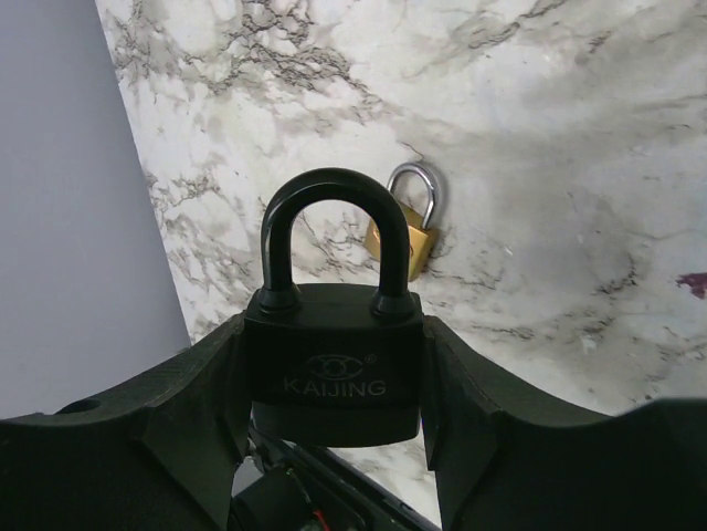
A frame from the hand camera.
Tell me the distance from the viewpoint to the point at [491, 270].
That's 0.199 m.

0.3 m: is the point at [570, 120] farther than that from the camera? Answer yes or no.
No.

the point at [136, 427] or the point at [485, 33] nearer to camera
The point at [136, 427] sits closer.

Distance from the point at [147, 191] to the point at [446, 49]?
I'd say 0.481 m.

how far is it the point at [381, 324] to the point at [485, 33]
Roughly 0.122 m.

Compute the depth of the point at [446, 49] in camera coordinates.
Close to 0.179 m.

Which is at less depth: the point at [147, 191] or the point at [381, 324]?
It looks like the point at [381, 324] is nearer.

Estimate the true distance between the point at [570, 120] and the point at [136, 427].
Straight line: 0.161 m.

